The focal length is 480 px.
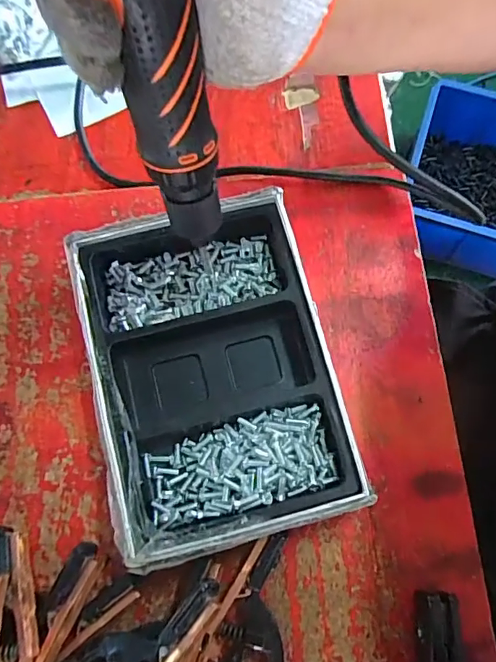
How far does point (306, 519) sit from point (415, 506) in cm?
9.0

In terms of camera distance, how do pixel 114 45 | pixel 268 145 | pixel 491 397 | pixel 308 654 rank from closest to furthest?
pixel 114 45 < pixel 308 654 < pixel 491 397 < pixel 268 145

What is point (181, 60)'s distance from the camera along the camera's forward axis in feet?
0.718

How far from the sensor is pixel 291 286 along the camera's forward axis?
13.16 inches

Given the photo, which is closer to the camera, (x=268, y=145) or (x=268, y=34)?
(x=268, y=34)

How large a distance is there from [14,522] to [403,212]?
36.8 centimetres

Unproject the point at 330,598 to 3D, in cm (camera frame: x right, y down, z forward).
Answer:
(5.4, 17.7, 29.6)

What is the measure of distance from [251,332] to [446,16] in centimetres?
21.2

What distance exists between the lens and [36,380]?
0.356 meters

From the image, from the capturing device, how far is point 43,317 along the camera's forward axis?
372mm

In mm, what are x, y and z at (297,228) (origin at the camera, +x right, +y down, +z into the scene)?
(40, -79, 387)

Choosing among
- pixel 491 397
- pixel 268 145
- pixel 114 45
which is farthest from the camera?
pixel 268 145

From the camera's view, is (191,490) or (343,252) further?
(343,252)

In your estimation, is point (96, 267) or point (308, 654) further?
point (96, 267)

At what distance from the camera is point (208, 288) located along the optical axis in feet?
1.166

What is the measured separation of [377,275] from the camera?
37.4 centimetres

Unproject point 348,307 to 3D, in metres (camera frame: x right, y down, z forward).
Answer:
(0.077, -0.017, 0.364)

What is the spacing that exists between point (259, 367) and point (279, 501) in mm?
96

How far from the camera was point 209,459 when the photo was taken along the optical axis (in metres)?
0.312

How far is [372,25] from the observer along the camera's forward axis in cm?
24.1

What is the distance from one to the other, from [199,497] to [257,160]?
0.910 ft

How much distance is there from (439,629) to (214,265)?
28.5cm

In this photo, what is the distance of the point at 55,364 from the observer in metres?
0.359
